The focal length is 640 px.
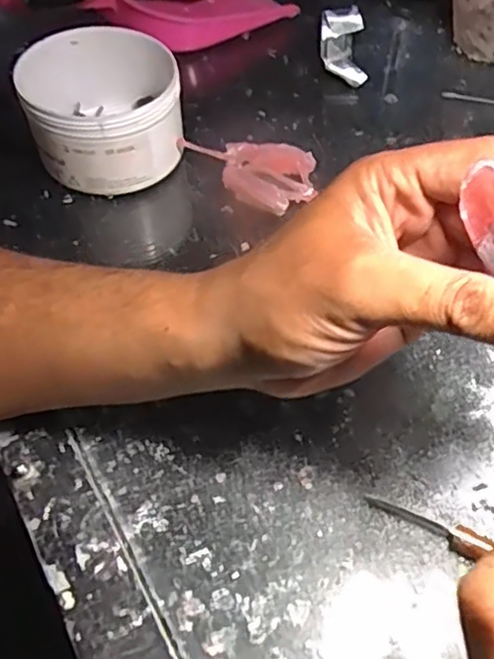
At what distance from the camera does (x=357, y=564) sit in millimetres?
281

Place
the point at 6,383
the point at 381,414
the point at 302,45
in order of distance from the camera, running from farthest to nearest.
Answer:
the point at 302,45
the point at 381,414
the point at 6,383

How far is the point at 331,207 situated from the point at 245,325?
0.051 m

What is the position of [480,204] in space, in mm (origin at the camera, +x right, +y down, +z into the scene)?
(72, -39, 191)

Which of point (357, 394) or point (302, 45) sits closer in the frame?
point (357, 394)

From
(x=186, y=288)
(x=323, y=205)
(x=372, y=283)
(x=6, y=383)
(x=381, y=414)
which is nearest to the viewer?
(x=372, y=283)

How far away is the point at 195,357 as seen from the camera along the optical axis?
243 millimetres

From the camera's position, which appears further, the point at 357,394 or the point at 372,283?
the point at 357,394

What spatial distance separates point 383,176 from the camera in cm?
21.8

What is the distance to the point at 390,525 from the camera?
29.0 centimetres

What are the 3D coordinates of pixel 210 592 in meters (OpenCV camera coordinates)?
(-0.015, 0.110, 0.277)

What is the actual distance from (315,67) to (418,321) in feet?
1.177

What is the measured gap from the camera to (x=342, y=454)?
12.18 inches

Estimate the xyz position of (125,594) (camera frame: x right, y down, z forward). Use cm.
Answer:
(-4.9, 11.0, 28.0)

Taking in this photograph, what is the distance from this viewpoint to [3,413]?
0.965ft

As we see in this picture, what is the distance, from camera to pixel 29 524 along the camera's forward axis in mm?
296

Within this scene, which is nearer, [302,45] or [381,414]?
[381,414]

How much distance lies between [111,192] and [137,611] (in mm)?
244

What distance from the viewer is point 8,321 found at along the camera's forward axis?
0.265m

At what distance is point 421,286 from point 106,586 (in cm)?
18.6

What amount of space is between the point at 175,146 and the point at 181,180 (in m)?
0.023

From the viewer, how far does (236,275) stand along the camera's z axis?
0.239 m
